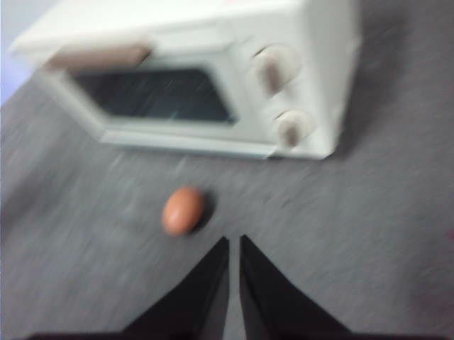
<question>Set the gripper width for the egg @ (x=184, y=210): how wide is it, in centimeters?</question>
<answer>Around 4.2 cm</answer>
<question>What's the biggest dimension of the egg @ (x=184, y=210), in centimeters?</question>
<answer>Around 6.2 cm</answer>
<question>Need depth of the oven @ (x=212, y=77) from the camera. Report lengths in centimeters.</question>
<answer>Around 31.4 cm</answer>
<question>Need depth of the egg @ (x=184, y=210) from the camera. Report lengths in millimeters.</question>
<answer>Around 359 mm</answer>
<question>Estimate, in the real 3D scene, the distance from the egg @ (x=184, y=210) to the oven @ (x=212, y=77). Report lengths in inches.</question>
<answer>Around 5.8 in</answer>
